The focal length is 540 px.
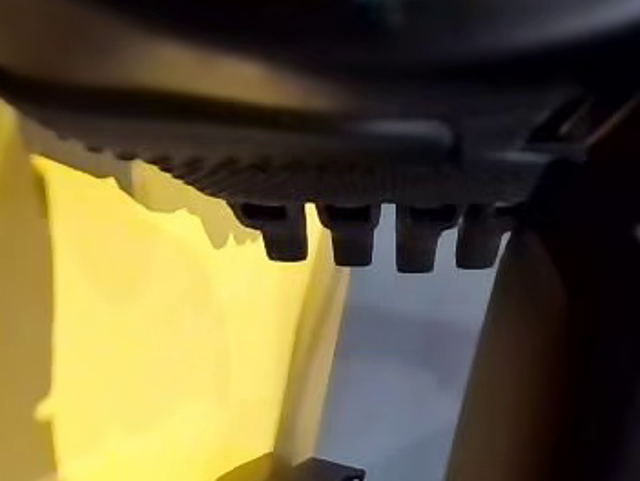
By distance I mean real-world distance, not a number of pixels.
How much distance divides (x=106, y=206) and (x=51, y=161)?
22mm

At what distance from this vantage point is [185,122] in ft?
0.178

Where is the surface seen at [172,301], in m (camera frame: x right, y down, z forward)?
(-0.049, 0.021, 0.186)

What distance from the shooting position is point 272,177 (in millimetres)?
70

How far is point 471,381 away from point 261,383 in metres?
0.231

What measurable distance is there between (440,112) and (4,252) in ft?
0.333

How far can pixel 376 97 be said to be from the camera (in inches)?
1.88

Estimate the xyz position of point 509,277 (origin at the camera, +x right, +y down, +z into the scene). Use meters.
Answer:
(0.022, 0.004, 0.061)

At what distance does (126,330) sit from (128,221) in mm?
32

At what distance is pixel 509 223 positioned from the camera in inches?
3.63

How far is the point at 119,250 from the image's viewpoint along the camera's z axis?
156 mm

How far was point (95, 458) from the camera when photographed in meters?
0.153

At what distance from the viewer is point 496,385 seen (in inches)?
2.31

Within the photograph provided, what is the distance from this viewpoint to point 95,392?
15.1 centimetres

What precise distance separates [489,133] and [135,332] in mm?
141

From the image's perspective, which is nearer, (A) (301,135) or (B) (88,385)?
(A) (301,135)

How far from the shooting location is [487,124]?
0.164ft

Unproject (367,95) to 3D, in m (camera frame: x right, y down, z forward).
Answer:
(0.004, -0.012, 0.048)
